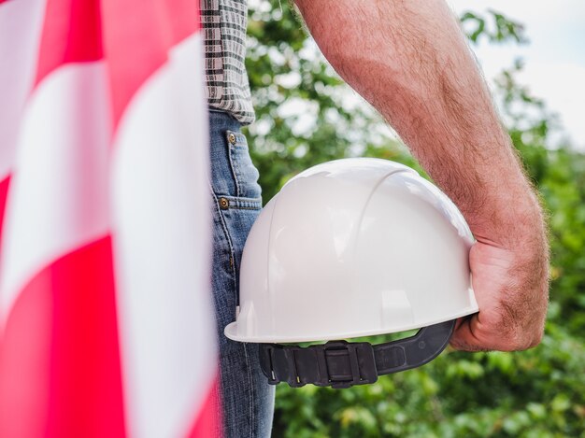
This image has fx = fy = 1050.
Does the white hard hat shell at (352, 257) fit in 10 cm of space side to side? No.
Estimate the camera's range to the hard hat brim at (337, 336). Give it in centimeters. Approximately 95.2 cm.
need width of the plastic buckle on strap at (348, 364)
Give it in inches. roughly 2.0 in
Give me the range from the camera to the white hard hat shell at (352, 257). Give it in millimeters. Roughly 952 mm.
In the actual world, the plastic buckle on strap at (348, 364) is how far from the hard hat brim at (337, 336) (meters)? I'd say 0.037 m.
